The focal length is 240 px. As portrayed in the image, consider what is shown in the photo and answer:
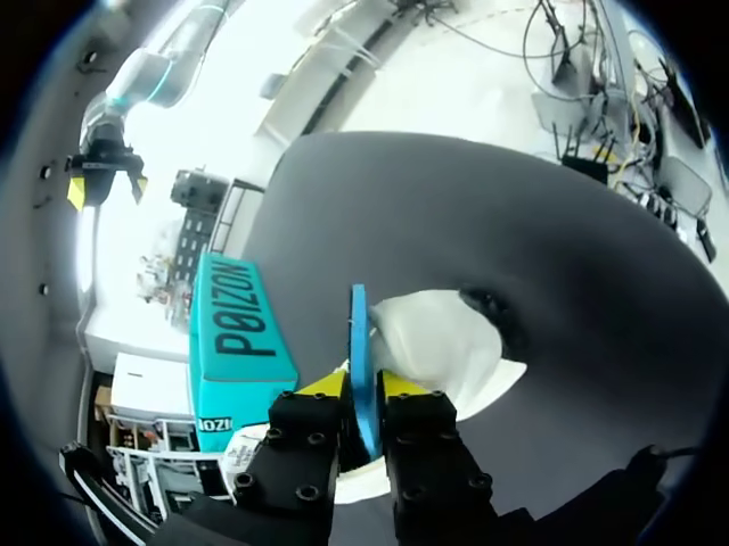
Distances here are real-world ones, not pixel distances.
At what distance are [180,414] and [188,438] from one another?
303 mm

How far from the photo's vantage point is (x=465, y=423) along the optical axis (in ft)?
0.540

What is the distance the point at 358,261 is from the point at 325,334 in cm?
11.3

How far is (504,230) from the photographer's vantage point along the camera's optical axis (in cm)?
17.7

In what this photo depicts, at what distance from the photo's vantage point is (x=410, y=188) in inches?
10.37

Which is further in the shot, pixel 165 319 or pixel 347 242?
pixel 165 319

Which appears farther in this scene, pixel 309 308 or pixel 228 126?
pixel 228 126

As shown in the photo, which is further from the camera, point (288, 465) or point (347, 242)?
point (347, 242)

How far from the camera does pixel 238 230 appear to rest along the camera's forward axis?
2.739 metres

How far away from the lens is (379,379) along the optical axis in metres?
0.106

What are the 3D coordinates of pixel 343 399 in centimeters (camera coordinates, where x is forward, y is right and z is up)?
(8.6, -0.8, -4.8)

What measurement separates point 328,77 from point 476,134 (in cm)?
239.1

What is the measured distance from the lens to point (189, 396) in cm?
208.2

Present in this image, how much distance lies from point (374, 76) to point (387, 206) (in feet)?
8.681

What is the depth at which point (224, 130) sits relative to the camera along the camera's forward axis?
1995 mm

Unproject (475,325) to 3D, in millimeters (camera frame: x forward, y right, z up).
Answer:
(127, 64, -27)

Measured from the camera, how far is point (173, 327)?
261.2 cm
